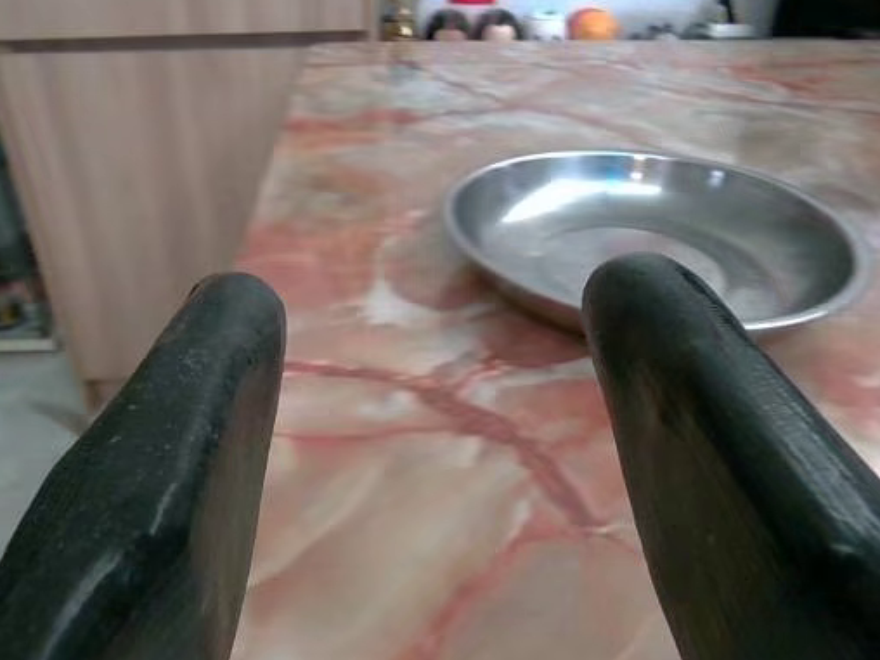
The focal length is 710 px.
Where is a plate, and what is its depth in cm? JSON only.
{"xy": [657, 231], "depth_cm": 38.7}
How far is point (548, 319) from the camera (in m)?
0.31
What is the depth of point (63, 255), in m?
1.20
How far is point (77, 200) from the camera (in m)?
1.15
